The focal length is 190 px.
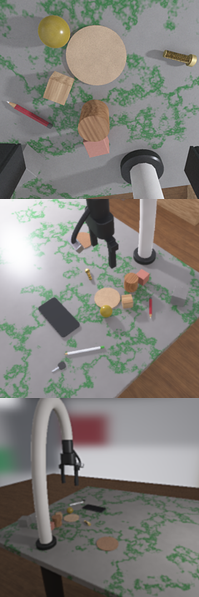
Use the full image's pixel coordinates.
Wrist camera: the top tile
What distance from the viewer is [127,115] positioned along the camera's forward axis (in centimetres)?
34.9

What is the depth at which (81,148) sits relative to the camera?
388 mm

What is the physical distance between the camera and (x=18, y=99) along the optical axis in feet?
1.111

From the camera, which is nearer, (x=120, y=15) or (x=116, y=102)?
(x=120, y=15)

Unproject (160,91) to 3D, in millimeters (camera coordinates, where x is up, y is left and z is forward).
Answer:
(14, -105, 325)

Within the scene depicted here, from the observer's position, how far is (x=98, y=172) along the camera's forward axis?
42.0 centimetres

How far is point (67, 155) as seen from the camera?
0.398 m

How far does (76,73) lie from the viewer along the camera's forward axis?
0.309 metres

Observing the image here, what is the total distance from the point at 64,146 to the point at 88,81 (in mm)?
151

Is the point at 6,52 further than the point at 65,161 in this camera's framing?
No

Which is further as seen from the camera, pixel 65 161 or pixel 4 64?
pixel 65 161

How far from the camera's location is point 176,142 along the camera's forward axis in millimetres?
376

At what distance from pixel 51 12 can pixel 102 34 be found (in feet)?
0.257

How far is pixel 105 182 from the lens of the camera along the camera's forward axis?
434 mm

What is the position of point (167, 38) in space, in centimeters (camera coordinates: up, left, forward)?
(9.3, -10.3, 28.4)

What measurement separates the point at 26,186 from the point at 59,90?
283mm

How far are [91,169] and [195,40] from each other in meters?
0.321
